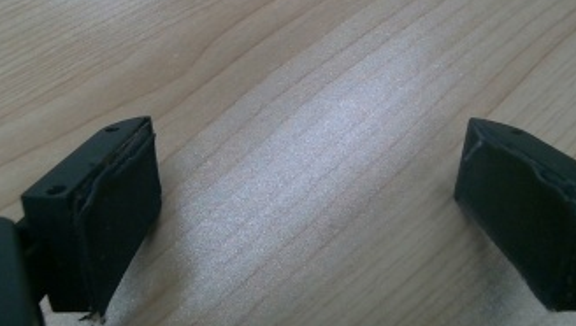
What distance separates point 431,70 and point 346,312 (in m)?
0.079

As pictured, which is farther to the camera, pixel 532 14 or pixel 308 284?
pixel 532 14

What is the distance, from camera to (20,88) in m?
0.115

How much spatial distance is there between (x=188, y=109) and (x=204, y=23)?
0.033 meters

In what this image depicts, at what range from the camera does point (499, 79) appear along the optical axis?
4.79 inches

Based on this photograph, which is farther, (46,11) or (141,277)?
(46,11)

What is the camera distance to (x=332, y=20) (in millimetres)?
129

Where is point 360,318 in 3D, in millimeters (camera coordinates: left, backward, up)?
(-18, -95, -38)

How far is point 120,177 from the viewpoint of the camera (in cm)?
6.6

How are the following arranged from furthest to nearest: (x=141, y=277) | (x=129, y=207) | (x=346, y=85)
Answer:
(x=346, y=85)
(x=141, y=277)
(x=129, y=207)

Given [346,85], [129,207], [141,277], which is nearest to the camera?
[129,207]

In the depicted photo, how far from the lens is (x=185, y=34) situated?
0.409 feet

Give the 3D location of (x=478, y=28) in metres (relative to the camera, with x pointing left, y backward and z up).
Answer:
(-0.066, -0.129, 0.046)

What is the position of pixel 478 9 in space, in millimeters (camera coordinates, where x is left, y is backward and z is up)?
(-67, -132, 54)

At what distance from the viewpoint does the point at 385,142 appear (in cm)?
11.2

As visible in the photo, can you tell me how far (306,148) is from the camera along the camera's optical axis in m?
0.111

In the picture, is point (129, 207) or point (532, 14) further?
point (532, 14)

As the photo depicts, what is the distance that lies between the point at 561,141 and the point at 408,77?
0.160 feet

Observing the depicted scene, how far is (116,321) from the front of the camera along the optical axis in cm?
9.3

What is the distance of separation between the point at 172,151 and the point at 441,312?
0.083m

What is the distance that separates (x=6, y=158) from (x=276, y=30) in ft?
0.295

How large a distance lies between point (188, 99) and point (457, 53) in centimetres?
8.9

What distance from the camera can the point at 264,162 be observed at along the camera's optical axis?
10.9 centimetres
